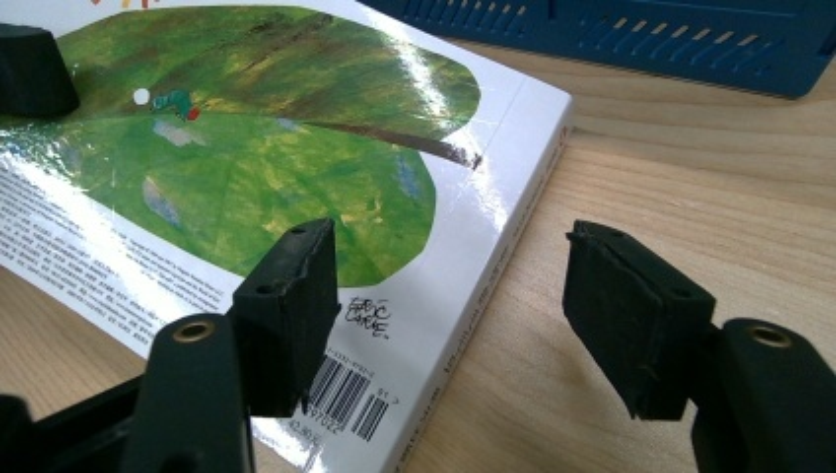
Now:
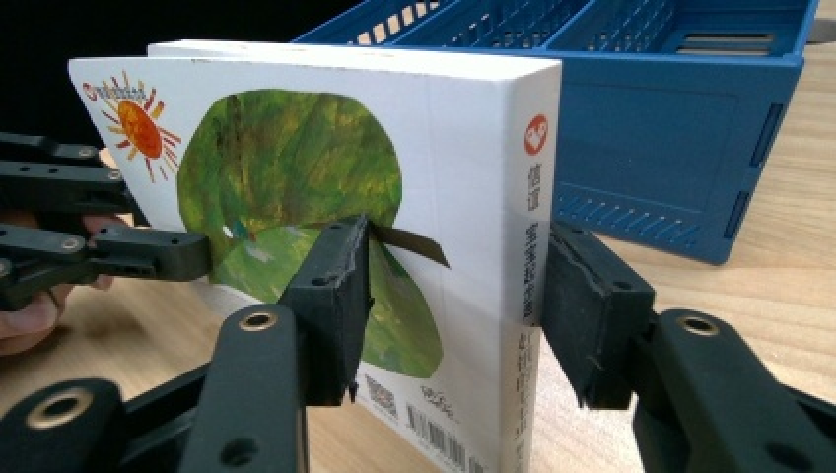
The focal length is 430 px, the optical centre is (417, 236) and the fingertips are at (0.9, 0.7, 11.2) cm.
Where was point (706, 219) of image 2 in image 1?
[799, 26]
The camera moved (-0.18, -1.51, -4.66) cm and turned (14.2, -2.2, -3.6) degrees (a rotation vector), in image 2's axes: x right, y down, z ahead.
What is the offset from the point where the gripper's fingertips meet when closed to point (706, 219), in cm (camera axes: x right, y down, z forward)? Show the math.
Same point in image 1: (799, 26)
Lens distortion: small
With the camera's turn undone = (799, 26) rotated by (-14.2, 2.2, 3.6) degrees = (807, 164)
Parallax in x = 807 - 706 = 101 px
Pixels from centre = 807 - 417 = 390 px
Depth = (focal length * move right - pixels from centre * move ahead) / parallax = (430 * (-0.18) - 390 * (-4.66)) / 101 = (-77.4 - (-1817.4)) / 101 = 1740 / 101 = 17.2 cm
Right of the camera = (x - centre x) * depth / focal length = (706 - 417) * 17.2 / 430 = 11.6 cm
Down from the camera = (y - centre y) * depth / focal length = (219 - 236) * 17.2 / 430 = -0.7 cm
Offset = (right, down, depth) - fingertips = (11.6, -0.7, 17.2) - (0.9, 0.7, 11.2) = (10.7, -1.4, 6.0) cm
Between the fingers? no
